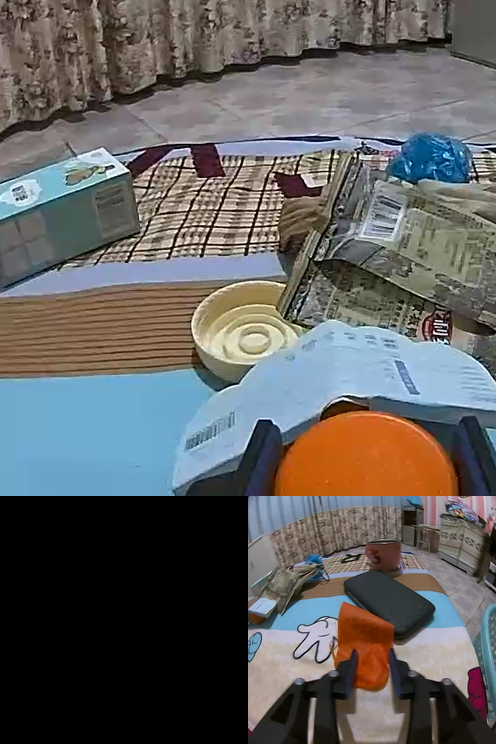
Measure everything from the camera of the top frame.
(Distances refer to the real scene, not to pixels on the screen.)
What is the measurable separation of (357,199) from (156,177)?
0.747 ft

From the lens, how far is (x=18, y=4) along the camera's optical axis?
1.89 m

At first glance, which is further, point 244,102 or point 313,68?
point 313,68

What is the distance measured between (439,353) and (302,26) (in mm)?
2622

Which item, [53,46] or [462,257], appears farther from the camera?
[53,46]

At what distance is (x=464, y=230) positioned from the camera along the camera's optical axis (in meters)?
0.26

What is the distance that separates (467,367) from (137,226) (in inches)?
9.82

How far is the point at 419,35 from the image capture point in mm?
2806

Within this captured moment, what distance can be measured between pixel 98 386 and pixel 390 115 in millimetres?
1851

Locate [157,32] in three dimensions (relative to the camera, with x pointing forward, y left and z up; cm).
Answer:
(227.5, 43.7, 95.8)

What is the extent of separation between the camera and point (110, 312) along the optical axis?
31.0 centimetres

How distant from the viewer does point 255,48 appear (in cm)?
252.6

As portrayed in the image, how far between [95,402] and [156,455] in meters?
0.05

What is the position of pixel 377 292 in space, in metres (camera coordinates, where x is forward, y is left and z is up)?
(0.244, -0.060, -0.020)

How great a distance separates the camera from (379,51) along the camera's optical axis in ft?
9.21

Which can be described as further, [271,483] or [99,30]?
[99,30]

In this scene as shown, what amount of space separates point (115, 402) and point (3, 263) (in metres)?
0.15

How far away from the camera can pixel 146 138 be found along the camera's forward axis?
191.9 cm

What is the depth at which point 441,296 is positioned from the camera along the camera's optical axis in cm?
23.9

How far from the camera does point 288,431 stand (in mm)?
182

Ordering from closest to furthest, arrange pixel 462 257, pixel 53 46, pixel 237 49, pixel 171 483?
pixel 171 483 → pixel 462 257 → pixel 53 46 → pixel 237 49

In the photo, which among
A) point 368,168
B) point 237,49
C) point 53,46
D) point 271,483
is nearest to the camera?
point 271,483

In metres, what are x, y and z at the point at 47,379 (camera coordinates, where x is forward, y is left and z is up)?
(0.268, 0.108, -0.065)
